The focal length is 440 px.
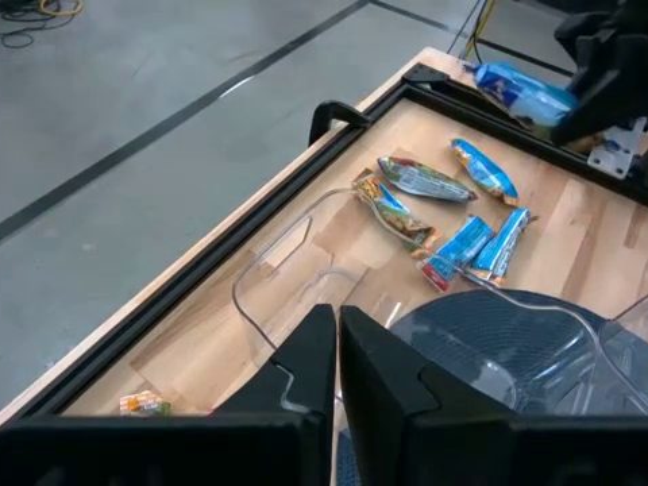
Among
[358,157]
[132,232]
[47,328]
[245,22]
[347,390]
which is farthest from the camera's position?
[245,22]

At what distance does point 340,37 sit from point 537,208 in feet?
7.565

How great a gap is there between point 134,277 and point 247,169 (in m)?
0.645

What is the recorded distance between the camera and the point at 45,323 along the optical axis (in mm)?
1269

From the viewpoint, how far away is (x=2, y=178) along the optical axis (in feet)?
5.308

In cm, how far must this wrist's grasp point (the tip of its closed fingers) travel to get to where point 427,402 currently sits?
5.0

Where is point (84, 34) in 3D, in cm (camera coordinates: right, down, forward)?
(-132.6, -115.4, 232.7)

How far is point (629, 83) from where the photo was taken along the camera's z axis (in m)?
0.300

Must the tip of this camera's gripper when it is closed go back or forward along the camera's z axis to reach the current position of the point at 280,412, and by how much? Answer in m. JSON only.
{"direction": "back", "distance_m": 0.053}

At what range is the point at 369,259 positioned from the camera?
497 mm

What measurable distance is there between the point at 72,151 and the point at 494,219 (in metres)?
1.769

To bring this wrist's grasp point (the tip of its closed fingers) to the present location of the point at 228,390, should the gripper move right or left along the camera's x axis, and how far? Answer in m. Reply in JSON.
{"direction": "left", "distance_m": 0.089}

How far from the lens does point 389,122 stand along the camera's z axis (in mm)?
660

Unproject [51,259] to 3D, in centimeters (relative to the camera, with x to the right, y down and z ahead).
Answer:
(-91.8, 5.7, 141.0)

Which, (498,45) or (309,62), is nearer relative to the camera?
(309,62)

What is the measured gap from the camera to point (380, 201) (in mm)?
528

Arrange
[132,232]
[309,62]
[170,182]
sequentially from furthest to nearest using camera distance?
[309,62]
[170,182]
[132,232]

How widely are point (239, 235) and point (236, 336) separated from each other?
119 millimetres

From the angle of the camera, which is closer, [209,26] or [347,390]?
[347,390]

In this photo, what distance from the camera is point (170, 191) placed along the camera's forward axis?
5.461 feet

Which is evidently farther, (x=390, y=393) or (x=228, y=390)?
(x=228, y=390)

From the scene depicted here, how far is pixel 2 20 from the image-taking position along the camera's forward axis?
2.336 metres

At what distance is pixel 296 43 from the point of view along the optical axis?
247.5 centimetres

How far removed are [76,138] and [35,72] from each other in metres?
0.609

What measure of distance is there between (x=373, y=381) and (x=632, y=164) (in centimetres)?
69.3

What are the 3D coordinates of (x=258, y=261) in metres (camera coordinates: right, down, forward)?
(-0.073, 0.020, 0.479)

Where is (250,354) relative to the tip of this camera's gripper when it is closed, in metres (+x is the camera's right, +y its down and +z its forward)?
(-0.073, 0.085, 0.300)
